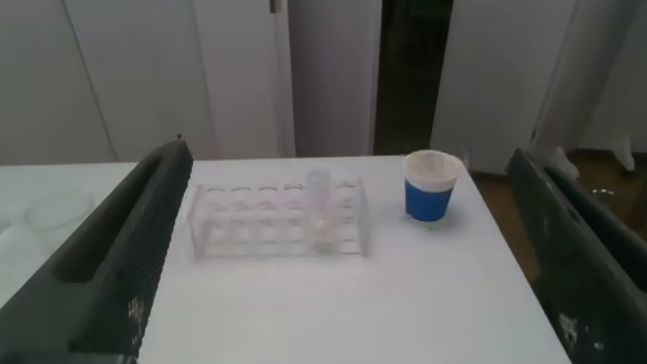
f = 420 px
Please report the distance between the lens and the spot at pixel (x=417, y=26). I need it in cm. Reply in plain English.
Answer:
From the viewpoint of this photo, the spot at pixel (x=417, y=26) is 247.9 centimeters away.
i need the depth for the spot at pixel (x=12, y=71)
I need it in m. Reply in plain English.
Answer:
Along the camera's viewing axis, the spot at pixel (x=12, y=71) is 1.307 meters out.
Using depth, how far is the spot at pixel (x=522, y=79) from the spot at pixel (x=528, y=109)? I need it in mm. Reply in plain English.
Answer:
The spot at pixel (x=528, y=109) lies at a distance from the spot at pixel (x=522, y=79) of about 132 millimeters.
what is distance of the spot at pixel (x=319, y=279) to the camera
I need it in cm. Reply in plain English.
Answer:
The z-distance from the camera to the spot at pixel (x=319, y=279) is 54.1 centimeters.
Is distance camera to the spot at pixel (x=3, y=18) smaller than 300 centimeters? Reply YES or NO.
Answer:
YES.
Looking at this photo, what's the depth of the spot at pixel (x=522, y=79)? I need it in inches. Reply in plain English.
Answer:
The spot at pixel (x=522, y=79) sits 61.5 inches from the camera.
